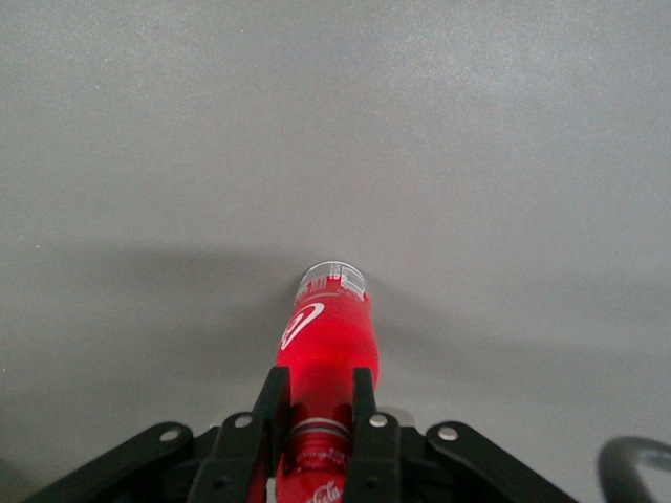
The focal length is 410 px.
Do you think point (x=241, y=306) or the bottle at (x=325, y=346) is closer to the camera? Answer: the bottle at (x=325, y=346)
Measure how far the bottle at (x=325, y=346) and point (x=470, y=354) are from each other. (in cm) Answer: 18.0 centimeters
Of the two, point (x=470, y=354) and point (x=142, y=56), which one is farther back? Answer: point (x=470, y=354)
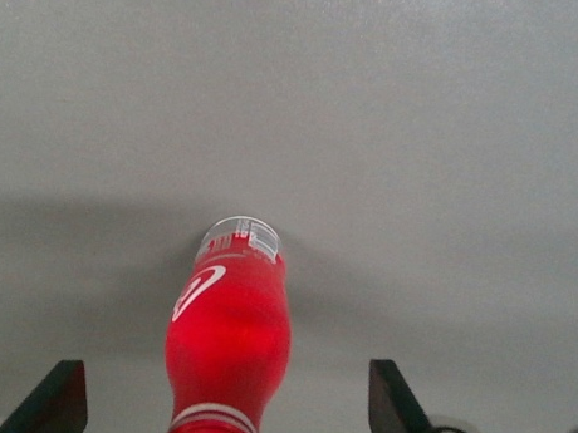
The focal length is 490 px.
Do you think the coke bottle at (x=226, y=368) or point (x=495, y=345) is closer to the camera? Answer: the coke bottle at (x=226, y=368)
Measure how far point (x=200, y=418) and the coke bottle at (x=226, y=368) are from each other. (in cm) Answer: 2.2 centimeters
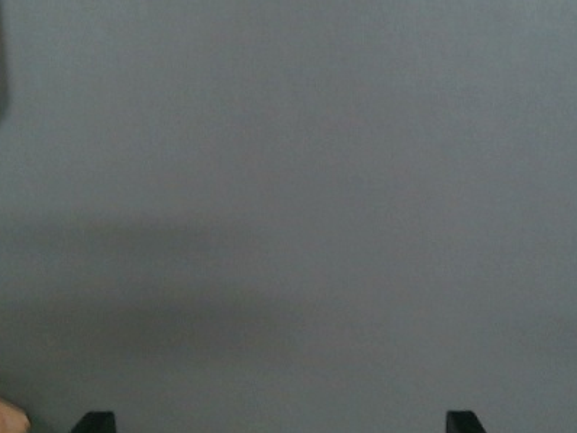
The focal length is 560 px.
Do you think point (x=477, y=410) or point (x=373, y=65) is closer to the camera? Answer: point (x=373, y=65)
Measure how far point (x=454, y=186) and point (x=16, y=20) are from each other. (in cm) Answer: 36.9 centimeters
